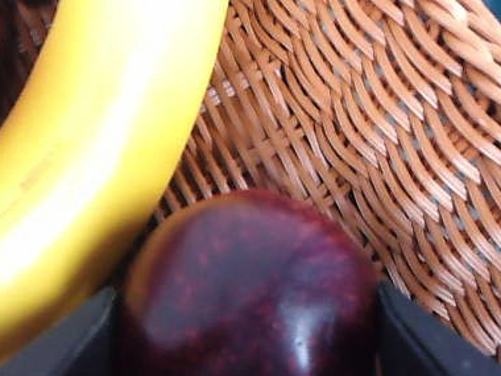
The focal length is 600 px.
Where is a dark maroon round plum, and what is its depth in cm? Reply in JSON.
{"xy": [245, 337], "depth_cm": 9.8}
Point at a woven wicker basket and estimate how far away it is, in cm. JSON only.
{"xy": [450, 145], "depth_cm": 14.3}
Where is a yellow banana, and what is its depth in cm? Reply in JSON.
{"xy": [82, 133], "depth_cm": 12.9}
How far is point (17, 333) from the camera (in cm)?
12.2
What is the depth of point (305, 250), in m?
0.107
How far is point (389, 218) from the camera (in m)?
0.167
